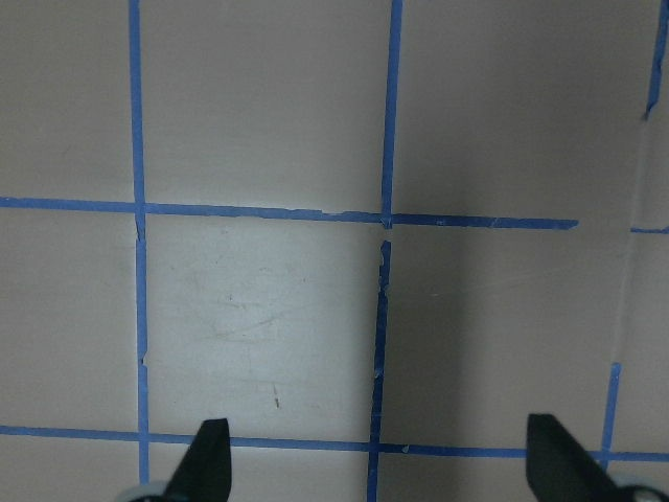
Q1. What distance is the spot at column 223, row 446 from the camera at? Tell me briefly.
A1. Around 13.7 cm.

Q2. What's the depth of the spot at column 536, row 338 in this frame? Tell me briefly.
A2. Close to 48.9 cm.

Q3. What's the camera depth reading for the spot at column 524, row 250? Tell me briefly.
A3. Its depth is about 47.5 cm.

